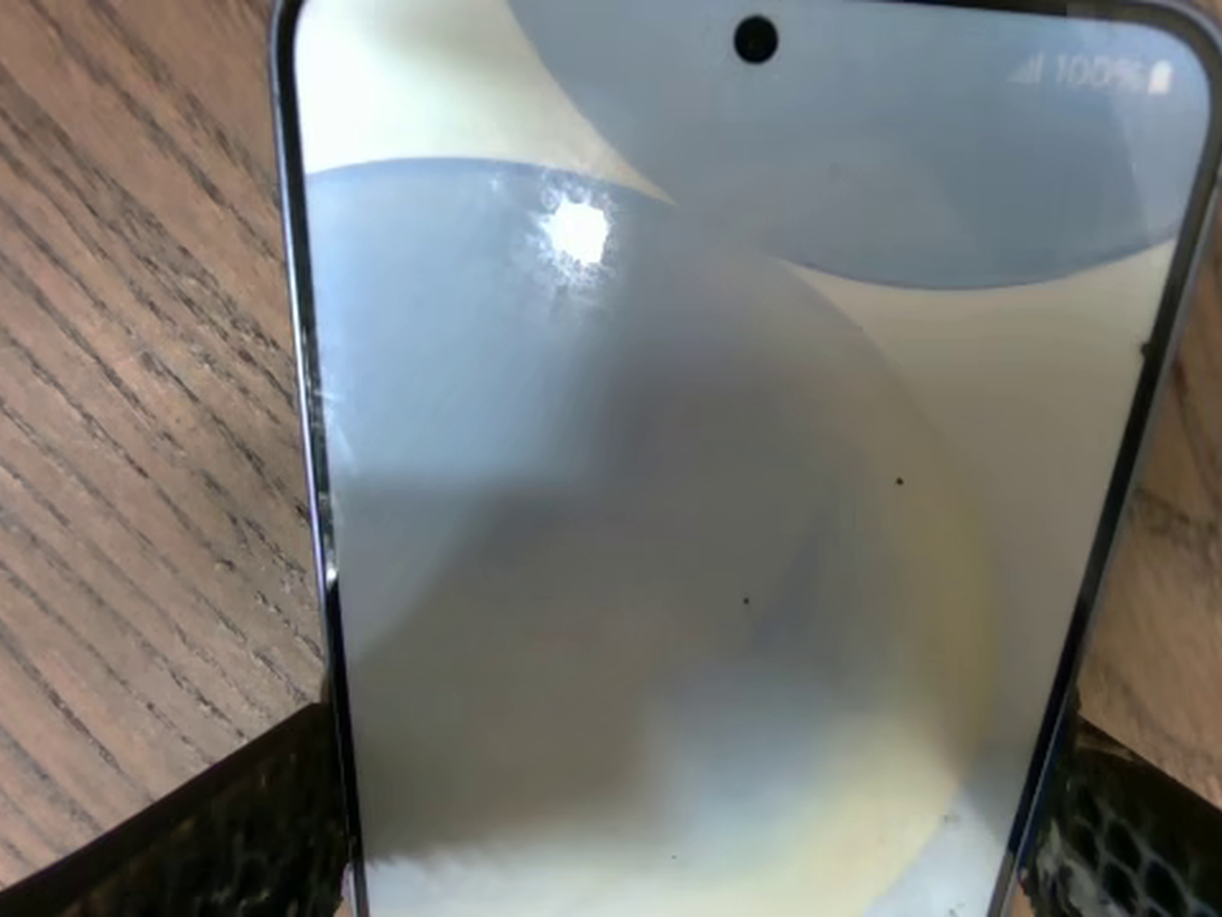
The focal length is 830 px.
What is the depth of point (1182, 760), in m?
0.099
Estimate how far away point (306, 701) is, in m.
0.098
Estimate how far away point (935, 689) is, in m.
0.081
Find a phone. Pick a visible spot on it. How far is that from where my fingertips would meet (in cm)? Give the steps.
Where the fingertips would meet: at (693, 752), depth ≈ 9.5 cm
Phone: at (742, 255), depth ≈ 6.7 cm
Forward = object depth - fingertip depth = 6.7 - 9.5 = -2.8 cm
Right of the fingertips ≈ 0.4 cm
Down from the fingertips ≈ -5.0 cm
Distance = sqrt(forward^2 + right^2 + down^2) = sqrt((-2.8)^2 + 0.4^2 + (-5.0)^2) = 5.7 cm
